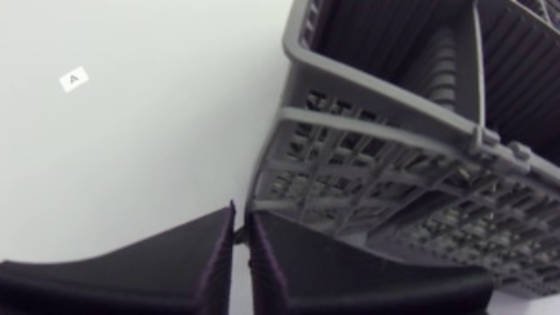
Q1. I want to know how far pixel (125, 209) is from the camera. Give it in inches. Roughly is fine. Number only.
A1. 7

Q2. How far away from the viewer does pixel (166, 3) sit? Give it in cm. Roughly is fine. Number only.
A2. 23

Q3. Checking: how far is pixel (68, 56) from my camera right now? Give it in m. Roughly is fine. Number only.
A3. 0.20

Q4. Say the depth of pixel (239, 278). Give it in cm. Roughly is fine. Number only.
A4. 16

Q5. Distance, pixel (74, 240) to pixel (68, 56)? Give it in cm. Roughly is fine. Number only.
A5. 13

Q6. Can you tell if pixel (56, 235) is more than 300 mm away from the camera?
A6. no

